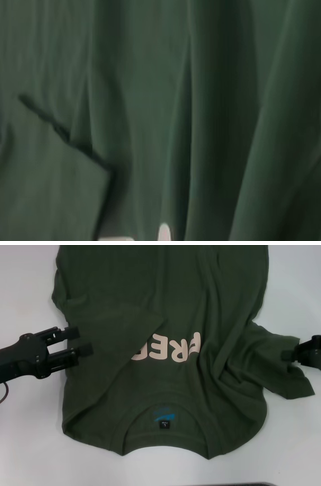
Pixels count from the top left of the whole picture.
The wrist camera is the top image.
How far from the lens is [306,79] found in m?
0.255

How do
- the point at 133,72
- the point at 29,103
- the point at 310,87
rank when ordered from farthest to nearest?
1. the point at 29,103
2. the point at 133,72
3. the point at 310,87

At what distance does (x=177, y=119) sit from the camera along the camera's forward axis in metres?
0.333

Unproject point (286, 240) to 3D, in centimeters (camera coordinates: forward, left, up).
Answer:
(26.3, -4.9, -4.6)

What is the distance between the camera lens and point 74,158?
0.428 m

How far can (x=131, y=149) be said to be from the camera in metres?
0.385

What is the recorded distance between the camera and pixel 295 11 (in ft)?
0.844

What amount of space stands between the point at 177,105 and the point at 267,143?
83 millimetres

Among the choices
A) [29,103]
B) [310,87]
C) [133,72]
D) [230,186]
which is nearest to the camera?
[310,87]

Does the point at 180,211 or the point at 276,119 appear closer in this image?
the point at 276,119

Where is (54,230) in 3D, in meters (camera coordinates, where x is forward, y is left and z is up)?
(0.447, 0.066, -0.069)

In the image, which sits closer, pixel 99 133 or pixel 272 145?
pixel 272 145

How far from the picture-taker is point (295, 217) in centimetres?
26.0

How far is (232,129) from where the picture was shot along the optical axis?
0.981 feet

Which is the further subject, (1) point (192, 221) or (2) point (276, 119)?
(1) point (192, 221)

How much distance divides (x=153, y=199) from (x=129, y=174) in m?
0.029

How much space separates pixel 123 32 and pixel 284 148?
0.560 ft

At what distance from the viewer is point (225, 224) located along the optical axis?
0.295 meters

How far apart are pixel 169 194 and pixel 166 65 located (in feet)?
0.233

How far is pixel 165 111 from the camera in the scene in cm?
35.9

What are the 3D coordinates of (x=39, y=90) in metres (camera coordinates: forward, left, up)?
(0.505, 0.087, 0.022)

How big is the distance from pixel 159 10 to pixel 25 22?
0.662 feet

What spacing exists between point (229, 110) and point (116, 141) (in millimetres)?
111
